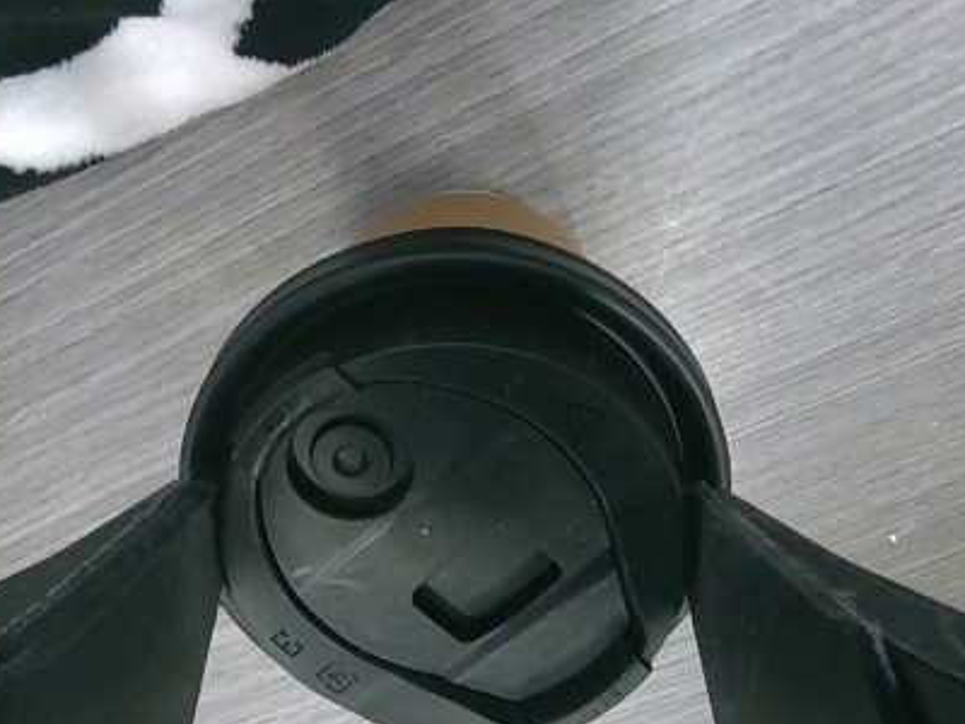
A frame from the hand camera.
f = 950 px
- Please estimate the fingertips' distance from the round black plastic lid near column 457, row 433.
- 17 mm.
